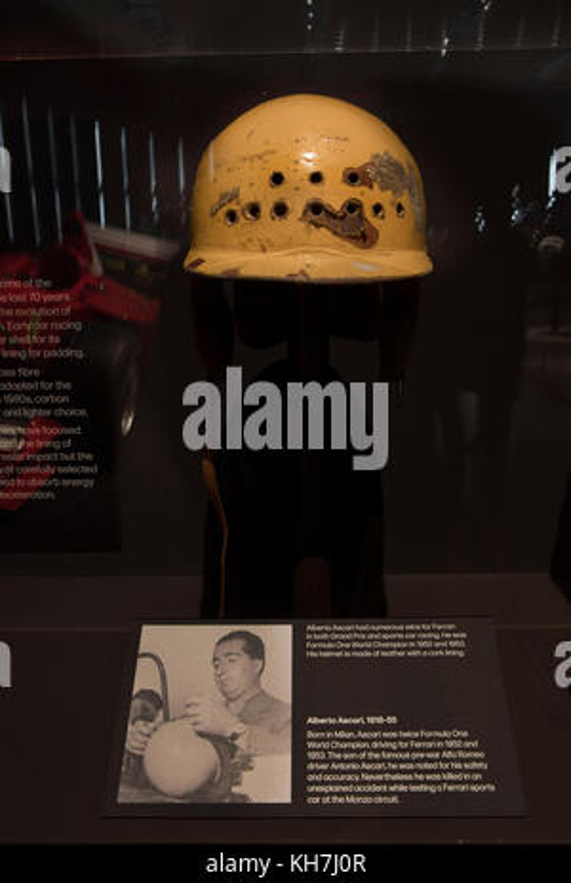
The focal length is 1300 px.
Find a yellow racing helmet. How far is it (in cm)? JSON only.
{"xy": [309, 196], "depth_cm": 121.7}
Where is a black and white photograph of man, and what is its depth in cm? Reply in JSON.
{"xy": [210, 716], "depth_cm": 123.6}
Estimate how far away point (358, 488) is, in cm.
144.4
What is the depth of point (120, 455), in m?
1.409
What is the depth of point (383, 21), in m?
1.278
